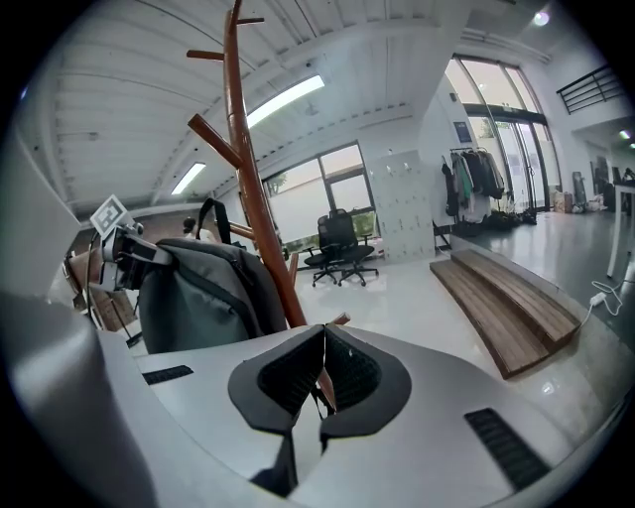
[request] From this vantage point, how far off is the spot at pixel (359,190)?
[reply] It's 293.1 centimeters away.
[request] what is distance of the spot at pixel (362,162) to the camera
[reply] Close to 271.3 centimeters.
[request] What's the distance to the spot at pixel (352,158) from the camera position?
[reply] Its depth is about 276.4 centimeters.
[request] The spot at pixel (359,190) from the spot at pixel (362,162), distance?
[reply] Just about 57.6 centimeters.
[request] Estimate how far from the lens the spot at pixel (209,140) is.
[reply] It's 12.6 centimeters away.
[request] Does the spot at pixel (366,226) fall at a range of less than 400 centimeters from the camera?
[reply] yes
